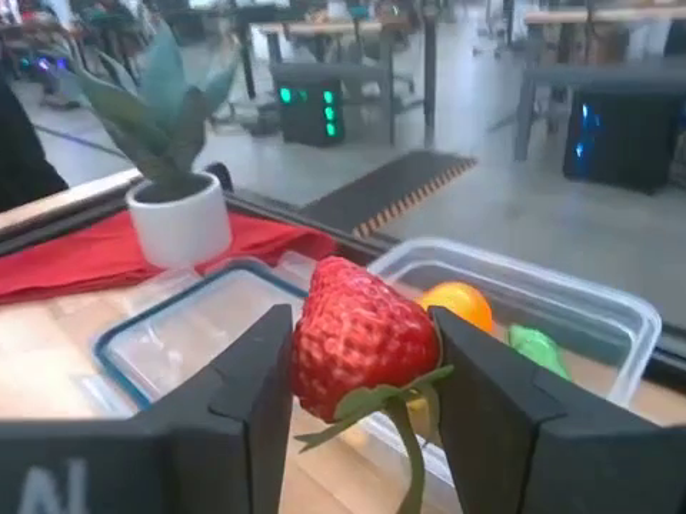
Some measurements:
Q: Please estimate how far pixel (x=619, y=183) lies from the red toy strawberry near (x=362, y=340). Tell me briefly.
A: Best guess: 298.6 centimetres.
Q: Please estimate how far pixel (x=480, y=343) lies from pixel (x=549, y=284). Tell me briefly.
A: Best guess: 25.2 centimetres.
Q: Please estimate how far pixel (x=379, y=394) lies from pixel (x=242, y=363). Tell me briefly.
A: Best guess: 3.0 centimetres.
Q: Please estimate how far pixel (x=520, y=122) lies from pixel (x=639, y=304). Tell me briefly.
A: Best guess: 311.0 centimetres.
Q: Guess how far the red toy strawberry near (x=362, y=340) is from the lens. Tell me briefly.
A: Close to 9.2 centimetres.
